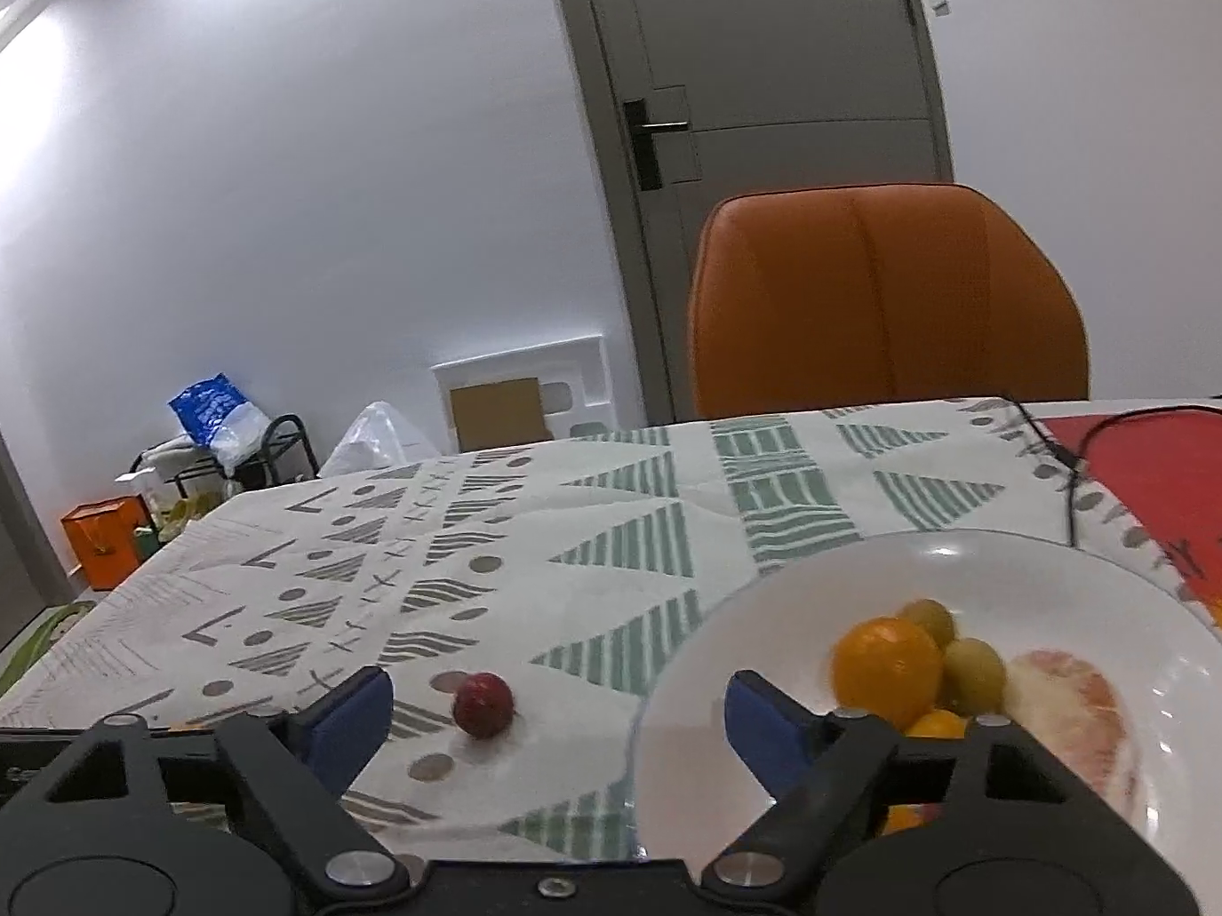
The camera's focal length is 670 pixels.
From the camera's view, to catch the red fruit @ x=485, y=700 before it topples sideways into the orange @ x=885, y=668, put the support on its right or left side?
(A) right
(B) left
A
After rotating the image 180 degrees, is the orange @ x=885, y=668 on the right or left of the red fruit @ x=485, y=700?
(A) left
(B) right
A
